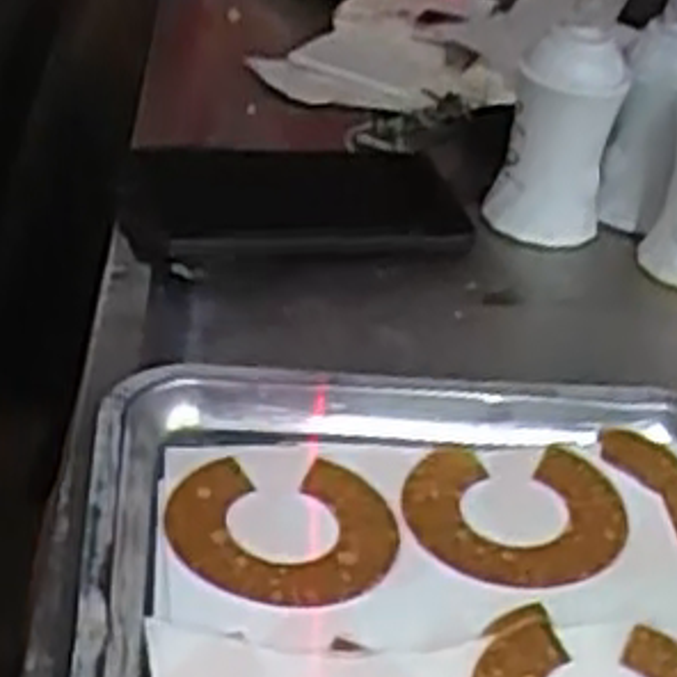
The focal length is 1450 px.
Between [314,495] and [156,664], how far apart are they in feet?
0.362

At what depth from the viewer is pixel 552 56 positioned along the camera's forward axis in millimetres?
720

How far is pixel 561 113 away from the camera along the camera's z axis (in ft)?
2.402

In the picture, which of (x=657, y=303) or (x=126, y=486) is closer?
(x=126, y=486)

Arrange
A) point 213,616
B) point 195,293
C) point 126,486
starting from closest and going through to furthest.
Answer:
point 213,616 → point 126,486 → point 195,293

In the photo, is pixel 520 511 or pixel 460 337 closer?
pixel 520 511

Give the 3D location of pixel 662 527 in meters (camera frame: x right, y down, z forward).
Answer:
(0.124, 0.072, 0.548)

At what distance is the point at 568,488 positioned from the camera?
567mm

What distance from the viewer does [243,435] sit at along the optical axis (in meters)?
0.565

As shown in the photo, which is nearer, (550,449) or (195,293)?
(550,449)

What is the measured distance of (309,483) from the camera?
1.810 ft

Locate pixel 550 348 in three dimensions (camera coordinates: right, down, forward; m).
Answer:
(0.104, 0.005, 0.713)

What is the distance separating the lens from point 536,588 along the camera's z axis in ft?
1.690

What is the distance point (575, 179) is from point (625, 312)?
77mm

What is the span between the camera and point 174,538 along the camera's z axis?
1.675ft

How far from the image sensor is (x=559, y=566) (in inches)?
20.76

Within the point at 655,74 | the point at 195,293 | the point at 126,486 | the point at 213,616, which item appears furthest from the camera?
the point at 655,74

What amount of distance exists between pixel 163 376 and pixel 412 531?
11.6 centimetres

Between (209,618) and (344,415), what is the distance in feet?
0.416

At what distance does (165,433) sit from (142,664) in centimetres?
12.2

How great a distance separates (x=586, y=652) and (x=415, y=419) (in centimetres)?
13.0

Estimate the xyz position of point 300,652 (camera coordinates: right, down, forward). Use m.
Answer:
(-0.013, 0.105, 0.475)

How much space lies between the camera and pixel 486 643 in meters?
0.485
